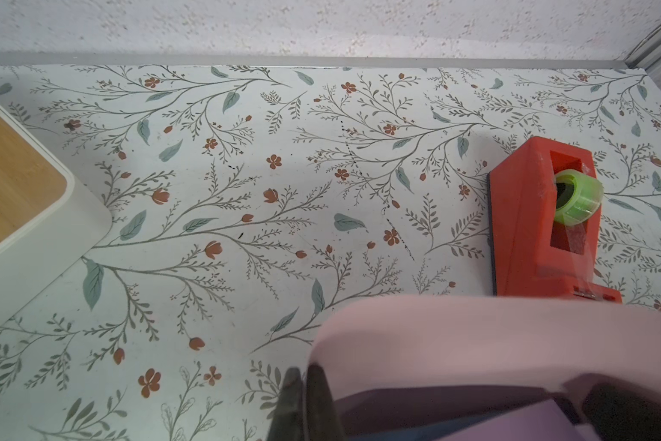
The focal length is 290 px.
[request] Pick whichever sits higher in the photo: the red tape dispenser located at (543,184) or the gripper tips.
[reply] The red tape dispenser located at (543,184).
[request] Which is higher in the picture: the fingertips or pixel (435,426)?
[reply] The fingertips.
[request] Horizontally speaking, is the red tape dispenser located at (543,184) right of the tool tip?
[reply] Yes.
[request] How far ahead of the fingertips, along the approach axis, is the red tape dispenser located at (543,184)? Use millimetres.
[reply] 174 millimetres.
